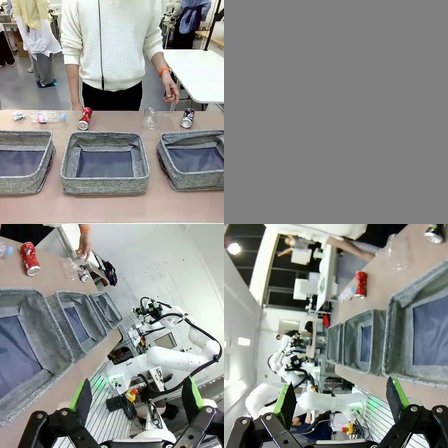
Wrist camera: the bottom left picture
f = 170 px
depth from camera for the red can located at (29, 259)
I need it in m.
0.50 m.
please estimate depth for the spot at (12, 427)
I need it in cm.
26 cm.
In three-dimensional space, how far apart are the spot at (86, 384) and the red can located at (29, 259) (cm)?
55 cm.
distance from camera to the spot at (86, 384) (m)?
0.13 m.
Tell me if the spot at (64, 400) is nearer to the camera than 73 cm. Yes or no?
Yes.
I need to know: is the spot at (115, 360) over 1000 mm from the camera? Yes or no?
Yes.
